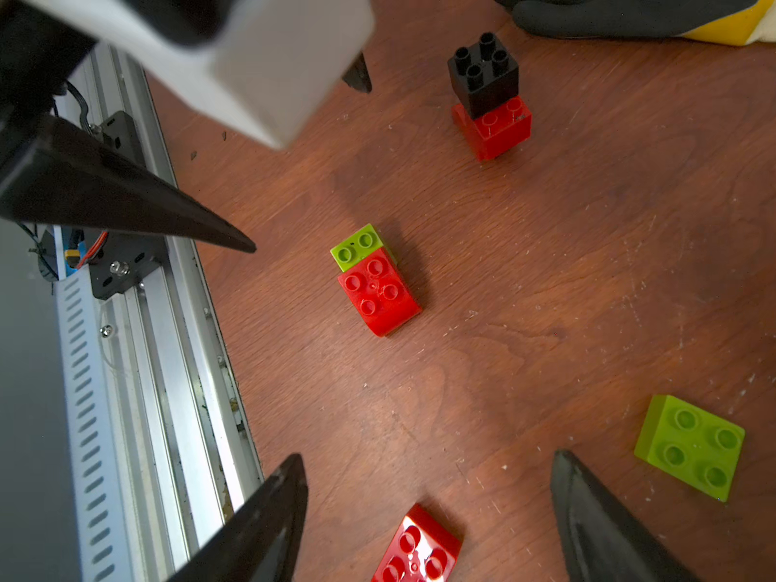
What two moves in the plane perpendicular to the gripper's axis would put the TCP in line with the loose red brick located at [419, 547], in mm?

left by 7 millimeters, then down by 93 millimeters

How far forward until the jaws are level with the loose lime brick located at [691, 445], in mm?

40 millimeters

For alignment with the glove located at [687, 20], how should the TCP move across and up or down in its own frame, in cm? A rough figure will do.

right by 16 centimeters, then up by 14 centimeters

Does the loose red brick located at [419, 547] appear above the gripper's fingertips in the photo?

no

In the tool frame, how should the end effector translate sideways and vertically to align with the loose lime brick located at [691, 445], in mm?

right by 117 millimeters, then down by 39 millimeters

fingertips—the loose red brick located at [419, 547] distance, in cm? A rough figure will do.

10 centimeters

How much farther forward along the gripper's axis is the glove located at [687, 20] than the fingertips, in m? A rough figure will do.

0.19 meters

